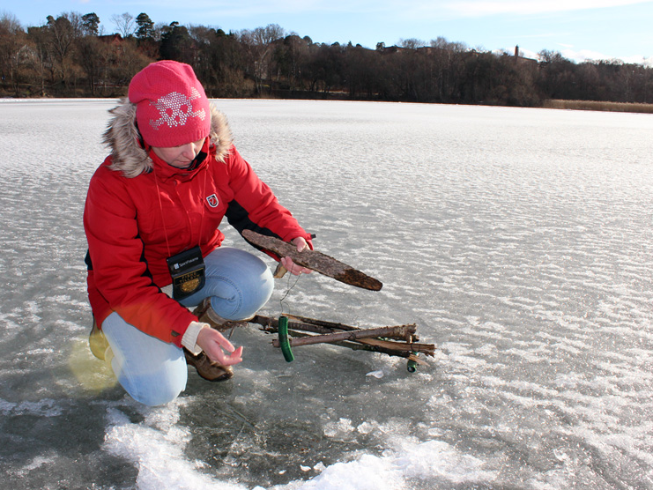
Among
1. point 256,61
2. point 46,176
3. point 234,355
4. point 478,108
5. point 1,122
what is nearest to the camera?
point 234,355

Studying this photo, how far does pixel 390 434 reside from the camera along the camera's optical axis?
185cm

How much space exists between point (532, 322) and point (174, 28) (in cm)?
8250

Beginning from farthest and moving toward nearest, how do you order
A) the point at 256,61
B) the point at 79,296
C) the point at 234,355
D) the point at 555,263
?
the point at 256,61
the point at 555,263
the point at 79,296
the point at 234,355

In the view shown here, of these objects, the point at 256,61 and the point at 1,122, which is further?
the point at 256,61

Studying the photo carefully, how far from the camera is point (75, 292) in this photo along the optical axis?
3.05 meters

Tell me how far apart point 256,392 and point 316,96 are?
220ft

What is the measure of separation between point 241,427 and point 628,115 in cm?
3362

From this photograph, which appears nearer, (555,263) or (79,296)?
(79,296)

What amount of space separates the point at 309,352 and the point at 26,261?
2232 mm

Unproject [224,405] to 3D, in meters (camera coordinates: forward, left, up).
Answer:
(2.01, 0.39, -0.61)

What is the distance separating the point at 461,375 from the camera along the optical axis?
225cm

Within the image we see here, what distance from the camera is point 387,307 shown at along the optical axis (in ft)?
9.70

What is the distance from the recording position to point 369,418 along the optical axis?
6.38ft

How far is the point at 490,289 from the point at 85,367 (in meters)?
2.26

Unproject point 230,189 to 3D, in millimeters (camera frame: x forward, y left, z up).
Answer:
(2357, 428, 249)

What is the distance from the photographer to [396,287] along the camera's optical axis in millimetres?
3237

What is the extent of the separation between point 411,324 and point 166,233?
3.69 feet

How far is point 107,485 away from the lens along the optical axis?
5.17 feet

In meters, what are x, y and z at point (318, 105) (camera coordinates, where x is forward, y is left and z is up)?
(33.81, 0.51, 8.89)

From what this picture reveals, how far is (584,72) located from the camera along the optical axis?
7212 centimetres

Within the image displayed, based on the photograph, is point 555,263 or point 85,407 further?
point 555,263

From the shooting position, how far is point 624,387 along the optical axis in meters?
2.18
